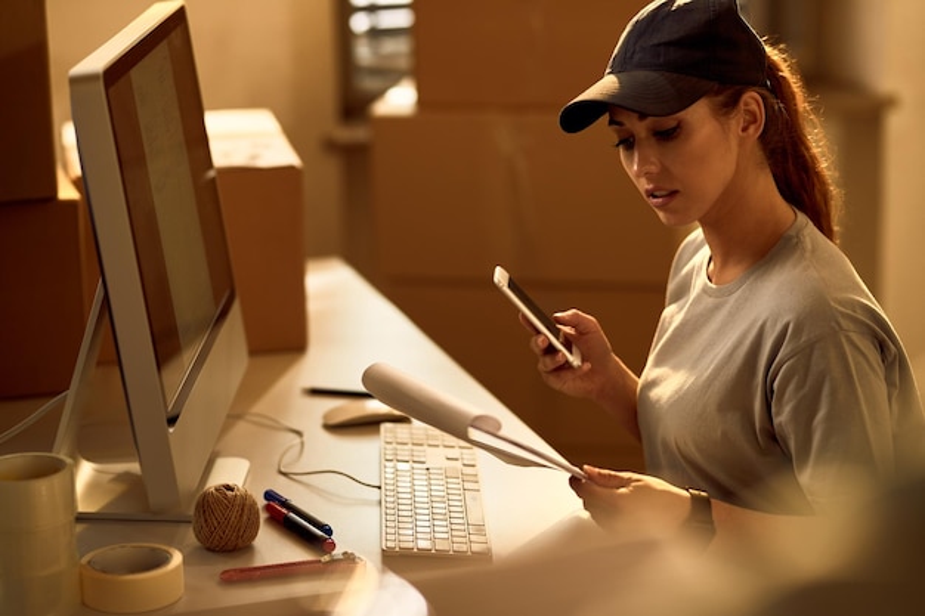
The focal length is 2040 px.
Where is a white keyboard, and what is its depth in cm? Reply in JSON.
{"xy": [430, 494], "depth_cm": 221.0}
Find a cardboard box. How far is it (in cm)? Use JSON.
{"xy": [509, 200], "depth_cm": 353.1}
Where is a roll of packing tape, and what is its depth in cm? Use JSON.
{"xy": [132, 578], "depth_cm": 195.3}
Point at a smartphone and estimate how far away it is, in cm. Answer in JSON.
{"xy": [535, 315], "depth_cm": 233.2}
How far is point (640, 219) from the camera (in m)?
3.452
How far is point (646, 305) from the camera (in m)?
3.470
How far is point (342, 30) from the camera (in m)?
4.274
